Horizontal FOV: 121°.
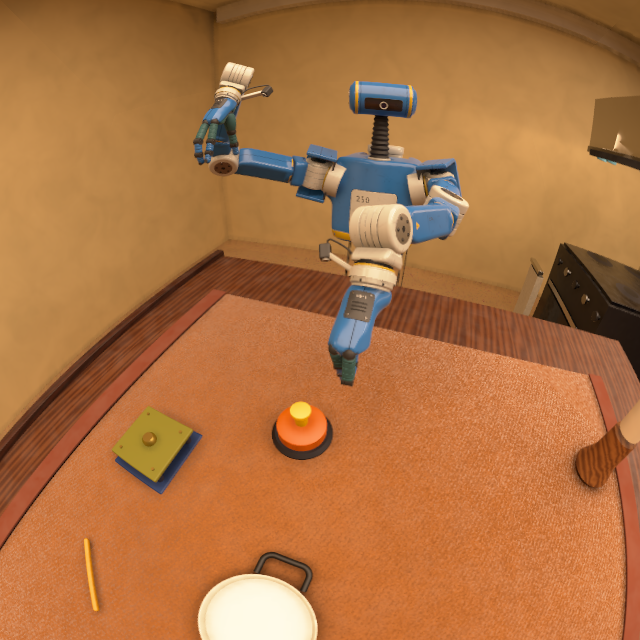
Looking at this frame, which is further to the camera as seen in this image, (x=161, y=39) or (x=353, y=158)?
(x=161, y=39)

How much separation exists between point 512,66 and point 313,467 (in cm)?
317.0

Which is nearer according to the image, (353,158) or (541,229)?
(353,158)

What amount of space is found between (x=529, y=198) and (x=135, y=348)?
3154 mm

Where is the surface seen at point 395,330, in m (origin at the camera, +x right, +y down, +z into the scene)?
(0.195, 0.027, 0.769)

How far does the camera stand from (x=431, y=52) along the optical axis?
1.80 meters

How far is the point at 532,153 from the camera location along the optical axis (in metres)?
1.99

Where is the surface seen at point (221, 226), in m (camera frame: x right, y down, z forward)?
(-1.239, -1.176, 3.559)

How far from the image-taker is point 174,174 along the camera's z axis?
101.35 inches

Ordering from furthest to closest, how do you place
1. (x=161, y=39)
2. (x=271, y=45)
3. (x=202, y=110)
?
(x=202, y=110) → (x=271, y=45) → (x=161, y=39)

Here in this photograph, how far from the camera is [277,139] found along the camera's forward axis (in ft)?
9.18

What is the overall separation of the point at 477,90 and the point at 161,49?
2.90m

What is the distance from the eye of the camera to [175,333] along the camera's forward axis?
2.379ft

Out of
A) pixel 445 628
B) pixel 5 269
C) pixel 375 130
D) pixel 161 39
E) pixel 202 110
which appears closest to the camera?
pixel 445 628

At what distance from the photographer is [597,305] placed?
1050mm

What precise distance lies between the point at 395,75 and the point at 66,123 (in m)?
2.74

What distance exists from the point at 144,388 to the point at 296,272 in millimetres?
617

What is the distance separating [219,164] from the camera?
2.692 ft

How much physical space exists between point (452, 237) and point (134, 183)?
306.6 centimetres

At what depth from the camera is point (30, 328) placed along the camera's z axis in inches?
59.44

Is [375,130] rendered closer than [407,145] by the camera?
Yes

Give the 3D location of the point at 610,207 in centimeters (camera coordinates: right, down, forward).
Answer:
(285.6, -110.6, 185.5)

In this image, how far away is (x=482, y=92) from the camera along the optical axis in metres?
1.86
